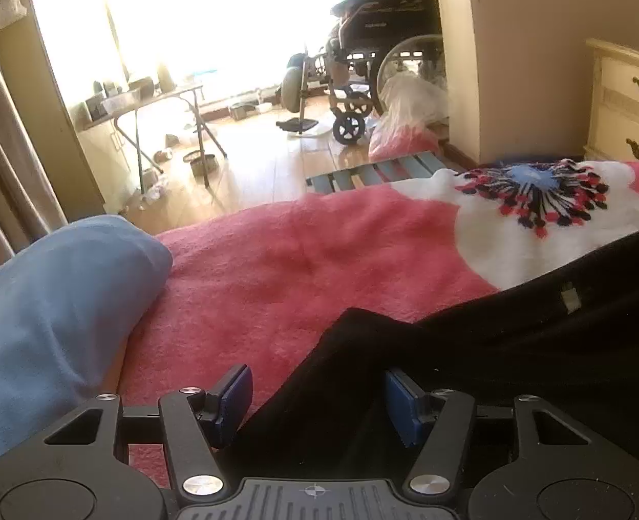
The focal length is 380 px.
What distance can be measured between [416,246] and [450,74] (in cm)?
125.7

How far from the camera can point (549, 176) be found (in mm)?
247

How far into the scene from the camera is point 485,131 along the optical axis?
1132mm

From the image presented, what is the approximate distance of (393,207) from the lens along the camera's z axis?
0.789 ft

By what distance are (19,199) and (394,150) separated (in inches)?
50.18

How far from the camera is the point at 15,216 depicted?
94.7 centimetres

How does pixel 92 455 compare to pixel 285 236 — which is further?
pixel 285 236

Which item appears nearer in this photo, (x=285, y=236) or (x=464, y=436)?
(x=464, y=436)

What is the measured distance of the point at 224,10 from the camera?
204.0 centimetres

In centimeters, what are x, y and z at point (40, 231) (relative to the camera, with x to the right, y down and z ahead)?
(-92.9, -11.1, 102.9)

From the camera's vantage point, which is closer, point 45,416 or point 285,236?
point 45,416

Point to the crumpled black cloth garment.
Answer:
(546, 337)

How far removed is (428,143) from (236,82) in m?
1.578

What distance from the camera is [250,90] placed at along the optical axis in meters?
2.337

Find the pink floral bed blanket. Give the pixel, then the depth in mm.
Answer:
[295, 265], 215 mm

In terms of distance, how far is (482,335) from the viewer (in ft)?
0.507

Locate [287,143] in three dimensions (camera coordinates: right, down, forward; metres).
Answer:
(-0.155, -0.569, 1.817)

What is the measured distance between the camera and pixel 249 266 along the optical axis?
0.220 meters

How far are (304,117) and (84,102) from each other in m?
1.067
